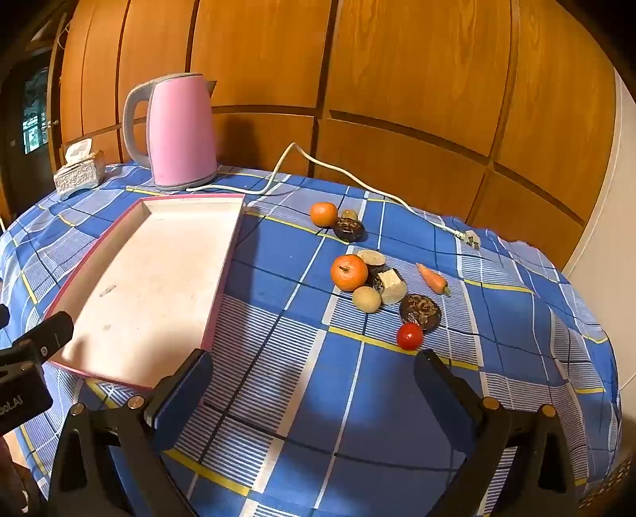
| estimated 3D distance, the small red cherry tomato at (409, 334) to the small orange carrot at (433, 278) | 5 inches |
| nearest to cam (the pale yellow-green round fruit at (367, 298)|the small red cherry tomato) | the small red cherry tomato |
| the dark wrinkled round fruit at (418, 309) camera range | 9 inches |
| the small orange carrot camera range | 11 inches |
